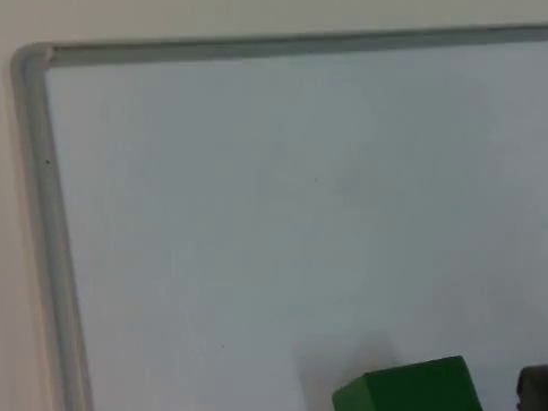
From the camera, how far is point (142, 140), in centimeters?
39.2 cm
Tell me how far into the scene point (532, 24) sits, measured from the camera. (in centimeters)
51.9 cm
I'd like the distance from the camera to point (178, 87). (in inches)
16.4 in
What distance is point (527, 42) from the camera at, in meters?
0.505 m
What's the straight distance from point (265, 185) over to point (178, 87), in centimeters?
8.0 cm
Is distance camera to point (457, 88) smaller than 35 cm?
nope
